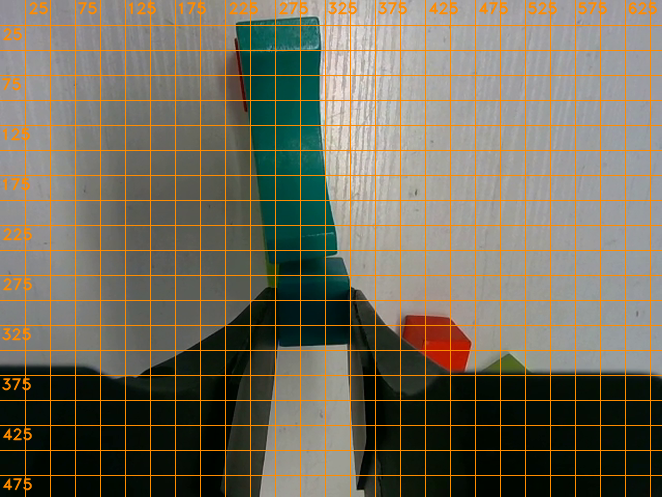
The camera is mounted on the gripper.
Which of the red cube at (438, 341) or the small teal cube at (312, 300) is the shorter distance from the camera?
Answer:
small teal cube
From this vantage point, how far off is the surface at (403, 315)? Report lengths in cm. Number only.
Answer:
21.1
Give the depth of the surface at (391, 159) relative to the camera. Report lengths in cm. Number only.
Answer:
18.4
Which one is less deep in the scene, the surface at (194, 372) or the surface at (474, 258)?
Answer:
surface at (194, 372)
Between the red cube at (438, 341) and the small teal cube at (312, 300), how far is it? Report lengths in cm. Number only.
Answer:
8.0
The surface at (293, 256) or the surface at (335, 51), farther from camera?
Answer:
surface at (335, 51)
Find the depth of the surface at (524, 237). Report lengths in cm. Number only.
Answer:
20.7
